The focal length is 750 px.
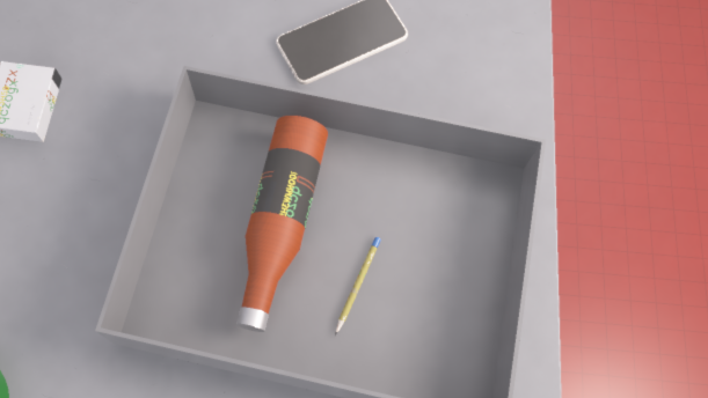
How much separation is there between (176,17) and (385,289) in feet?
1.401

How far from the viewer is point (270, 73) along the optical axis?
906 millimetres

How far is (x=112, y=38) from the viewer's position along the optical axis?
91.2cm

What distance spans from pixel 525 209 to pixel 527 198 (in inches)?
0.50

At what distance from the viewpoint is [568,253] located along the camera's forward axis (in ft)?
5.346

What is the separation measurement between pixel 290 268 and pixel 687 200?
1.182 m

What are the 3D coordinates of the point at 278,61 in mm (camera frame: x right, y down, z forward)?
(-92, -167, 912)

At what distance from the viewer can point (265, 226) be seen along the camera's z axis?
2.536ft

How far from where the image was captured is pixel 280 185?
788mm

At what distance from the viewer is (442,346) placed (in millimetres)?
799

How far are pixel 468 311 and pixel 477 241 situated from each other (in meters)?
0.081

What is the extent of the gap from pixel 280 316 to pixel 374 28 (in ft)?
1.223

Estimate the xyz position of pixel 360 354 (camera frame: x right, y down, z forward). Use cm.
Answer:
(0.7, 16.3, 79.1)

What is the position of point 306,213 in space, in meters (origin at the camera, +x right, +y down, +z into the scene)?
(-0.051, 0.015, 0.800)

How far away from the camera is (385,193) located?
856mm

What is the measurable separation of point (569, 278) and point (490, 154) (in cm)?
83.7

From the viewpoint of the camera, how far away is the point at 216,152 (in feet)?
2.831

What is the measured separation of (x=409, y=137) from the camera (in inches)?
33.87
